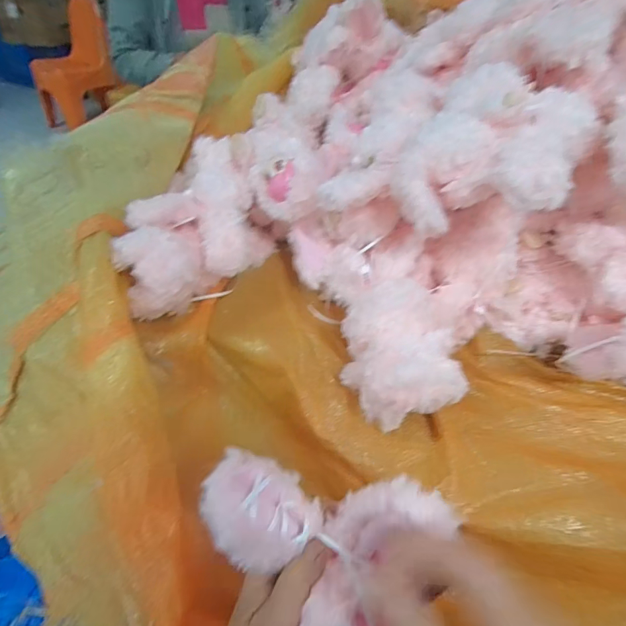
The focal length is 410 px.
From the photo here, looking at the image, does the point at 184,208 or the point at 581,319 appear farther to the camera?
the point at 184,208

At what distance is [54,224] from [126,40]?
1.071m

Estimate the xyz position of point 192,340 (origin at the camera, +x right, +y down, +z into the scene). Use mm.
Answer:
(-140, 32, 471)

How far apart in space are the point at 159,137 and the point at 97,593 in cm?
50.5

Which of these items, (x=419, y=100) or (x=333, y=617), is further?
(x=419, y=100)

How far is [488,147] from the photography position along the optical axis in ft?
1.270

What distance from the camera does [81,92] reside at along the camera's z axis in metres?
2.250

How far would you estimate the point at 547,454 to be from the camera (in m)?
0.373

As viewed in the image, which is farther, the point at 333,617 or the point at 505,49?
the point at 505,49

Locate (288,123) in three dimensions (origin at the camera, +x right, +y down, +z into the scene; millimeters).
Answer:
(-28, -223, 479)

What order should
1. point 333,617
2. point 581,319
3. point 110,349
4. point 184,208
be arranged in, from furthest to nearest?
point 184,208 > point 581,319 > point 110,349 > point 333,617

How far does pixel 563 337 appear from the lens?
16.57 inches

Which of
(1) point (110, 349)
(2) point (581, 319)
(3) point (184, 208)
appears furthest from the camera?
(3) point (184, 208)

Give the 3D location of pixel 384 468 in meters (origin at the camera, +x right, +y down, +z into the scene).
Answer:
(0.065, 0.143, 0.375)

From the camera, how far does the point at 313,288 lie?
0.499 metres

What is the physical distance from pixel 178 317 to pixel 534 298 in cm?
40.9

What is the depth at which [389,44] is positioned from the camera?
0.625 meters

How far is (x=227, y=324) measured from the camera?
48.4cm

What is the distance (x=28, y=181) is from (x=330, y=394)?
0.395 meters

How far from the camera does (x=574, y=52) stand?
37.8cm

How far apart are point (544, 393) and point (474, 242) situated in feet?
0.558

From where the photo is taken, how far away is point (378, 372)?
1.178ft

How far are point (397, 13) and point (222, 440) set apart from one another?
80.8 cm
